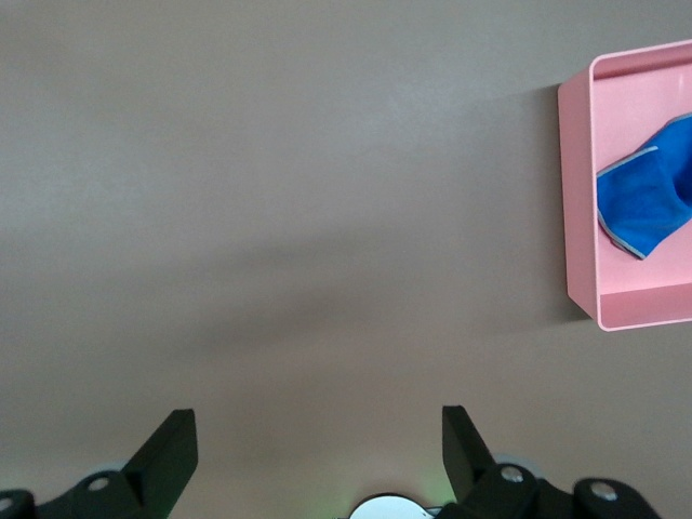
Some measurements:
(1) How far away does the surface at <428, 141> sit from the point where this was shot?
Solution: 57.2 cm
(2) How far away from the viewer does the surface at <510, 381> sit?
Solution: 64.3 cm
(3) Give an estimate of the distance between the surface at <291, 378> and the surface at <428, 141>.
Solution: 41.2 cm
